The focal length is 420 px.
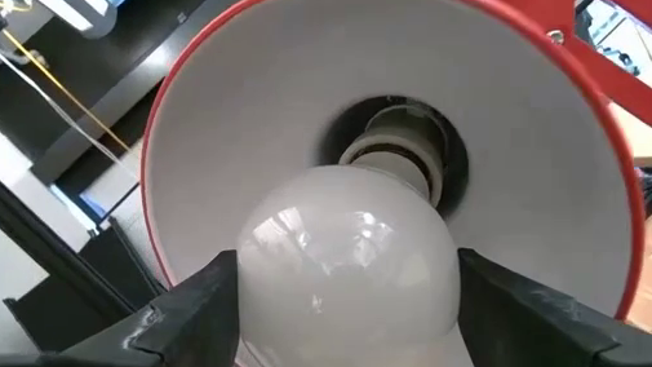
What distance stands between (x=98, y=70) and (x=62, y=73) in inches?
10.45

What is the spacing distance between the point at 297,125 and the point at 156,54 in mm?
3406

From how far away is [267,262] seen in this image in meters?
0.095

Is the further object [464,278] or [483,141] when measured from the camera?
[483,141]

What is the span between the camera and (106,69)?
10.280ft

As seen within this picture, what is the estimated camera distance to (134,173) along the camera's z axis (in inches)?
124.73

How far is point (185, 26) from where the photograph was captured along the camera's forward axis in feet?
10.436

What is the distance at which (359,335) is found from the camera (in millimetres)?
91

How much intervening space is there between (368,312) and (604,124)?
7.5cm

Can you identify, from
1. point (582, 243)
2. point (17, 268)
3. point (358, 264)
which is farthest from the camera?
point (17, 268)

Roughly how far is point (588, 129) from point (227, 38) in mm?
101

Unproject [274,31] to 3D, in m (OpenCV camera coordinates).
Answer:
(-0.015, -0.044, 0.122)

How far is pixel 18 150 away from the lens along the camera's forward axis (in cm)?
305.7

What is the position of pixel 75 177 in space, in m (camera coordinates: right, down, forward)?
(-1.917, -0.044, 3.114)

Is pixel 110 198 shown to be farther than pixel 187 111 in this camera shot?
Yes

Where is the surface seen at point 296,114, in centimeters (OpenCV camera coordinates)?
(-1.1, -2.4, 14.8)

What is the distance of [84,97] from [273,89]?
11.596 feet

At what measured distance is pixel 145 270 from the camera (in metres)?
2.769

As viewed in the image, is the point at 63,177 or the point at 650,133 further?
the point at 63,177

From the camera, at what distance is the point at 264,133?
150mm

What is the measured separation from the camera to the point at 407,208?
0.101m

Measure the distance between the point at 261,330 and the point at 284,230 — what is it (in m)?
0.023

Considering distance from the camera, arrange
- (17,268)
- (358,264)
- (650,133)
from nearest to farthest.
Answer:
(358,264) < (650,133) < (17,268)
